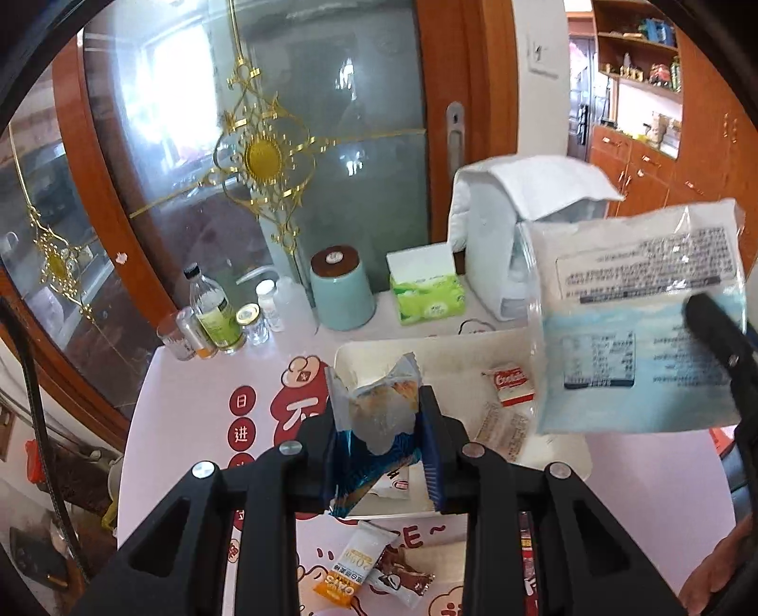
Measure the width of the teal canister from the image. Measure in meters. About 0.099 m
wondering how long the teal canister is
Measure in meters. About 0.155 m
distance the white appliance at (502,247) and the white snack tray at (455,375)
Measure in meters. About 0.215 m
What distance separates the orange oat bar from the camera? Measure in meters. About 0.251 m
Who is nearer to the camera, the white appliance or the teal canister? The white appliance
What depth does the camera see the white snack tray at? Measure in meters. About 0.445 m
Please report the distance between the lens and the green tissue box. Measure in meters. About 0.509 m
